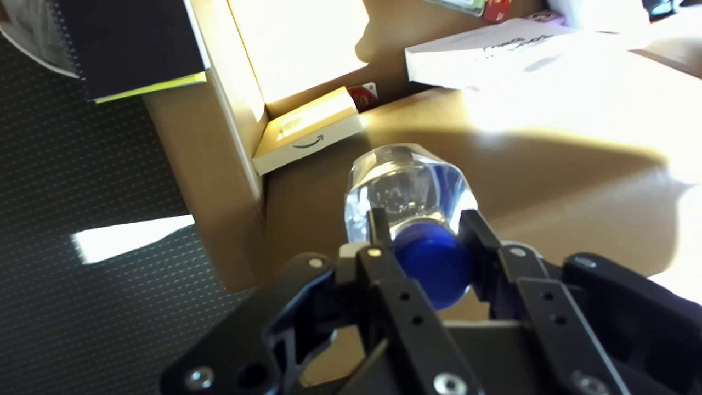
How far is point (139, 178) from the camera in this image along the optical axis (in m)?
1.179

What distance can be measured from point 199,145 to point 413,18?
0.453 meters

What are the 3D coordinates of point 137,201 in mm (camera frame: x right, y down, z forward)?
(-642, 10, 1196)

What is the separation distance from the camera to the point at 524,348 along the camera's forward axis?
9.1cm

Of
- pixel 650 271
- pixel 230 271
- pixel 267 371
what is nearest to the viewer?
pixel 267 371

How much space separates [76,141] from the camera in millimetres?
1148

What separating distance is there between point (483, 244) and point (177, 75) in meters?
0.455

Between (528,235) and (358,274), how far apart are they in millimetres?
356

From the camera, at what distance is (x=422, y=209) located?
7.31 inches

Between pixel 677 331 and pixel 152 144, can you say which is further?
pixel 152 144

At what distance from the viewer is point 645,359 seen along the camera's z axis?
0.110 m

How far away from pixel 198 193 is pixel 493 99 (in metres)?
0.427

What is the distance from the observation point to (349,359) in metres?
0.454

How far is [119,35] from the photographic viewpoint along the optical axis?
0.469 metres

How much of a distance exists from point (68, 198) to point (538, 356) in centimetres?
140.5

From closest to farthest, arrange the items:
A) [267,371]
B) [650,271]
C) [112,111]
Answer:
[267,371]
[650,271]
[112,111]

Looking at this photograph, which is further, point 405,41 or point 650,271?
point 405,41

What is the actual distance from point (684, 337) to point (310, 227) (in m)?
0.408

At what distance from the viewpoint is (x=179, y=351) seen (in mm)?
1320

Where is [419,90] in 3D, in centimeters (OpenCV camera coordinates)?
(12.8, -21.0, 77.9)

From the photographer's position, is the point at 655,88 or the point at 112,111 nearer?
the point at 655,88

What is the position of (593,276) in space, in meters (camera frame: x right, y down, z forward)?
(0.069, 0.023, 0.117)

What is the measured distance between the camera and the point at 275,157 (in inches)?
22.09
